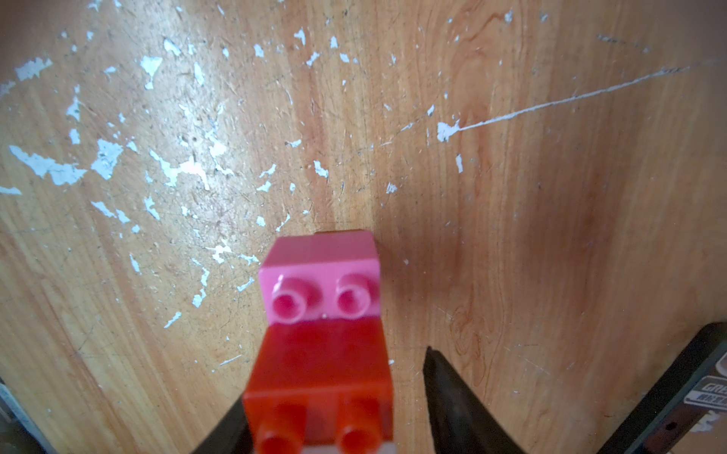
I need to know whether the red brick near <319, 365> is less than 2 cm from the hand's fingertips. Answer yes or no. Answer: No
